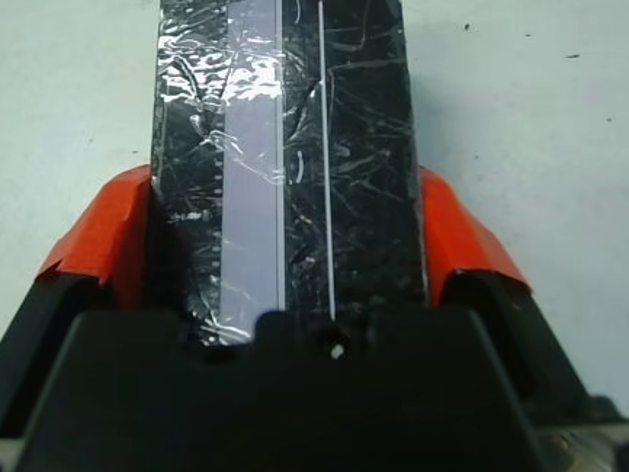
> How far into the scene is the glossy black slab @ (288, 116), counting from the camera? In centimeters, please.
Around 10.6 cm
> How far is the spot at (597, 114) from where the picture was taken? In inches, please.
Around 5.7 in
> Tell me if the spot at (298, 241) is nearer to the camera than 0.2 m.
Yes
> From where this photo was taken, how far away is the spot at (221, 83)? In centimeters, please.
Around 11.0 cm
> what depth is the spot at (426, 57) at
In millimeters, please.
Around 160 mm
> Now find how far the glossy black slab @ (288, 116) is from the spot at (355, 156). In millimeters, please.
Around 19 mm
